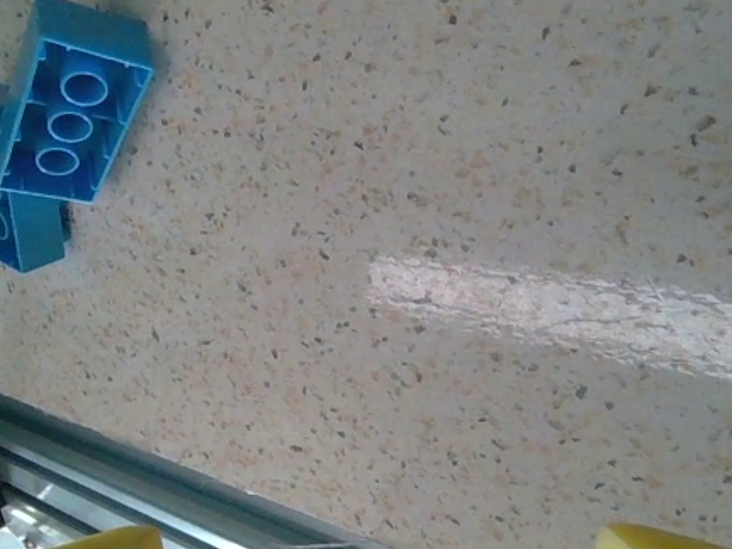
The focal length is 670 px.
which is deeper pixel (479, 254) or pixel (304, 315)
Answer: pixel (304, 315)
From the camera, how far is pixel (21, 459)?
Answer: around 385 mm
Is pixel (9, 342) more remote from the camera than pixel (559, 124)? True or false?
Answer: true
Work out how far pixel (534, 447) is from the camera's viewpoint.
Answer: around 181 mm
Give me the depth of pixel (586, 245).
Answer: around 154 mm
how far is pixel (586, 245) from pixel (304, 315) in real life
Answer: around 93 mm
